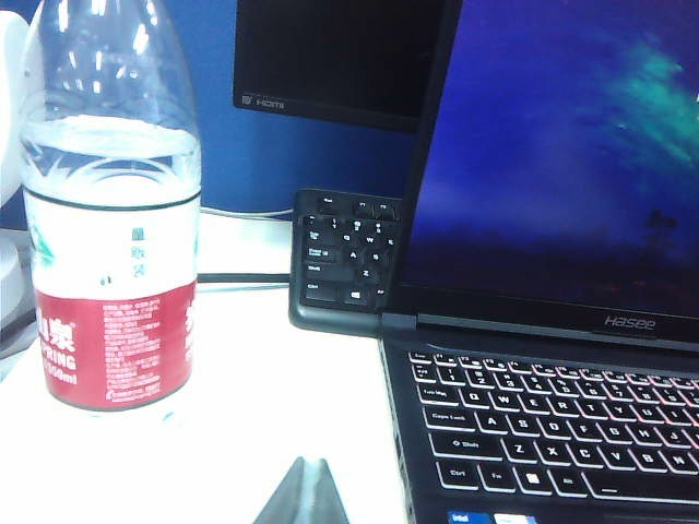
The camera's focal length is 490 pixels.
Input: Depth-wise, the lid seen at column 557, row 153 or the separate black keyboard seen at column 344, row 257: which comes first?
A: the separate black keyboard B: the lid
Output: B
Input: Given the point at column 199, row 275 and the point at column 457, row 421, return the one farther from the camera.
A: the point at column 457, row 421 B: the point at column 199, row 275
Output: B
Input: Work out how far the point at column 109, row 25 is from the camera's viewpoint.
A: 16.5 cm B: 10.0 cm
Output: A
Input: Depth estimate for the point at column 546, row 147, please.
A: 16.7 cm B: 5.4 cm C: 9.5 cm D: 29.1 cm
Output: D
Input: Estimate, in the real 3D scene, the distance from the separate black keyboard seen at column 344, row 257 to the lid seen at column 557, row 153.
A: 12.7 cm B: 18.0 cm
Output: B
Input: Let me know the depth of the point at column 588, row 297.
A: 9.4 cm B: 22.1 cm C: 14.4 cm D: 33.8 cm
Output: D
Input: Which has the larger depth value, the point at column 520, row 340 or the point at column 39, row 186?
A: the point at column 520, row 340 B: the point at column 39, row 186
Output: A
